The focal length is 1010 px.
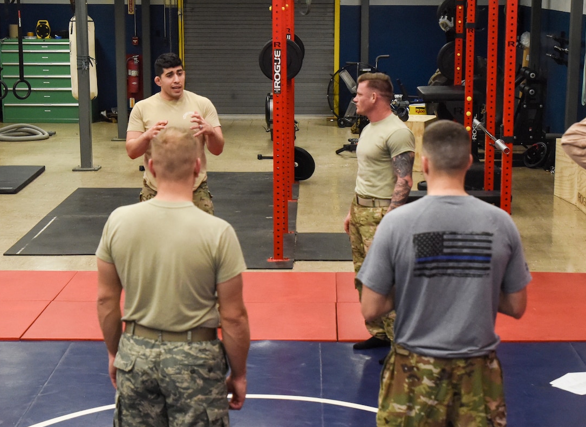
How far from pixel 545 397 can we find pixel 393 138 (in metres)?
1.79

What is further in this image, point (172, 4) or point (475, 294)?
point (172, 4)

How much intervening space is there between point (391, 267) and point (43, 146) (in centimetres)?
1299

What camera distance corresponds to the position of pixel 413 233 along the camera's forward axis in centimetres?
347

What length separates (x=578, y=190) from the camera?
37.3 ft

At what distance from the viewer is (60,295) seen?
7.85m

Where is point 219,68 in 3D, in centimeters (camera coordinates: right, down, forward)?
(-142, -281, 1974)

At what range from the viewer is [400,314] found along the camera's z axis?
11.7ft

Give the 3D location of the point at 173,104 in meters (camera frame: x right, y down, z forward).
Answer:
(-0.81, -0.73, 6.87)

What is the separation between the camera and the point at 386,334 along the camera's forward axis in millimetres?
6550

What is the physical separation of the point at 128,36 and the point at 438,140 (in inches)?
659

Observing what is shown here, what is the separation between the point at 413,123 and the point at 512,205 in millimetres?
2234

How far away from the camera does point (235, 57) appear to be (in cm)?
1969

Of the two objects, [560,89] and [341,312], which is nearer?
[341,312]

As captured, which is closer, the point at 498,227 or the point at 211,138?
the point at 498,227

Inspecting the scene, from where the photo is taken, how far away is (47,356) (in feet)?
21.5

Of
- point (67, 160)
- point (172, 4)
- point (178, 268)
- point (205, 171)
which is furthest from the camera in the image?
point (172, 4)

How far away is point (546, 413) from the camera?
5.66 metres

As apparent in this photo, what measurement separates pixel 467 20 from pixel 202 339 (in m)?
7.40

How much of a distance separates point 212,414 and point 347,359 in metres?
3.10

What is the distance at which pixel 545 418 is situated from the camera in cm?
559

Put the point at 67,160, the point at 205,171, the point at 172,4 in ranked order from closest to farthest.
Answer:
1. the point at 205,171
2. the point at 67,160
3. the point at 172,4

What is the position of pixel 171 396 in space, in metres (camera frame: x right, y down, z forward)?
(-0.42, 0.64, 3.52)
